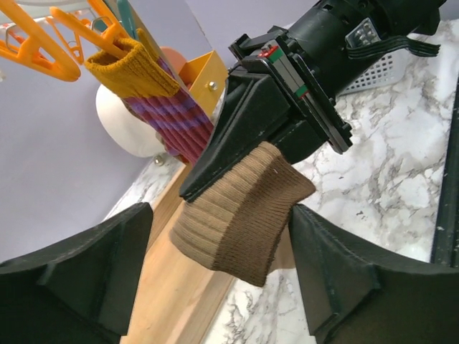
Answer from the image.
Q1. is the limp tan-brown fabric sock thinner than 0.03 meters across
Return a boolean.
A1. False

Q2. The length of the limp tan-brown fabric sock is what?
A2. Approximately 0.071 meters

